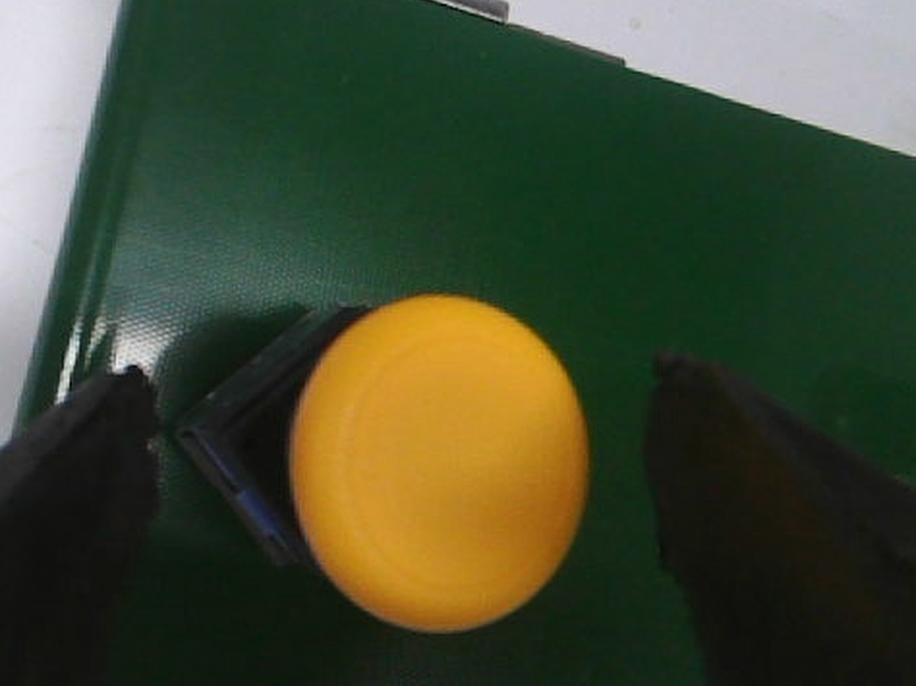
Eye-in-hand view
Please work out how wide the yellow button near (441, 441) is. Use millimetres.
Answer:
38
